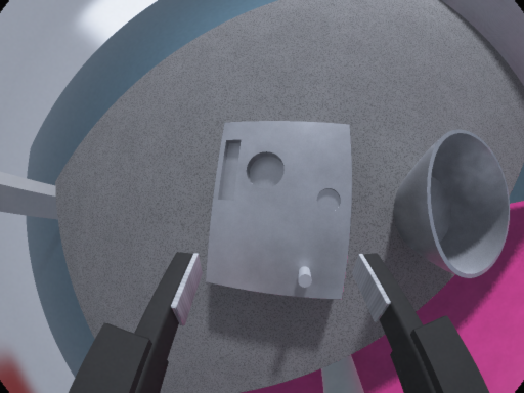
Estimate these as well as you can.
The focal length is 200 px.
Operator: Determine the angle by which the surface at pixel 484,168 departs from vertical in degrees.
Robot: 7
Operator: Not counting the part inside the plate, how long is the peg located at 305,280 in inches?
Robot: 1.3
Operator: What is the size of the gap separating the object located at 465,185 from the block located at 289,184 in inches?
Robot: 2.1
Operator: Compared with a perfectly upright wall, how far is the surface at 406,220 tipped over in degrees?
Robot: 11
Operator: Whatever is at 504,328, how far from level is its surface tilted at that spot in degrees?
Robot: 90
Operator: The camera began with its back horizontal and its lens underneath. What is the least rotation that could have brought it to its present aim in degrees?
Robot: 14
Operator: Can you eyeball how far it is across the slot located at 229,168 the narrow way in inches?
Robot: 0.7
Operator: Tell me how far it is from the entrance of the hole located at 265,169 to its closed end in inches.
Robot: 0.5
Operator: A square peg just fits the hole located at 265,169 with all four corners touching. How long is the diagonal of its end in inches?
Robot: 1.5
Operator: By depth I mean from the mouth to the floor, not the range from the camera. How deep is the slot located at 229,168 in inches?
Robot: 0.3
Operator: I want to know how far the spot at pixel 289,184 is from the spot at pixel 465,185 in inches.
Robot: 8.6
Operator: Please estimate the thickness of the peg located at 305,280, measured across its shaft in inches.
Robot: 0.4
